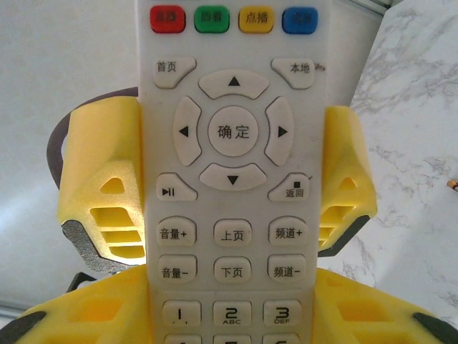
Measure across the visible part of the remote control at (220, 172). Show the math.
Real span ≈ 4.6 cm
Opposite edges: (144, 172), (321, 172)
Apparent span = 321 - 144 = 177 px
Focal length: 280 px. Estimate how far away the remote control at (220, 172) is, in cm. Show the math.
Depth = focal length * real span / apparent span = 280 * 4.6 / 177 = 7.3 cm
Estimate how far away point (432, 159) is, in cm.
41.1
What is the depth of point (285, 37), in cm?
6.8
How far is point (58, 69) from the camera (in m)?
0.615
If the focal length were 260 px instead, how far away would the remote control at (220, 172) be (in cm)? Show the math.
Depth = focal length * real span / apparent span = 260 * 4.6 / 177 = 6.8 cm
